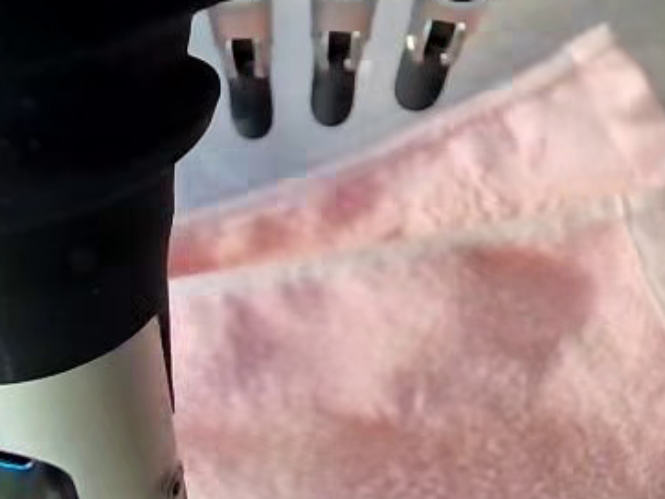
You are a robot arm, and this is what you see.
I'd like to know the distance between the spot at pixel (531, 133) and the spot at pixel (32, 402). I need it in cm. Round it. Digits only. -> 24
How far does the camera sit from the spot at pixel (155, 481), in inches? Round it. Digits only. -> 4
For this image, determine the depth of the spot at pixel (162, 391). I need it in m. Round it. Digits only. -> 0.08
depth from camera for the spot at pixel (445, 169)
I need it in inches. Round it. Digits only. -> 10
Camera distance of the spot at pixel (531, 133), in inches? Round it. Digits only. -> 10
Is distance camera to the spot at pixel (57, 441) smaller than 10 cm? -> yep
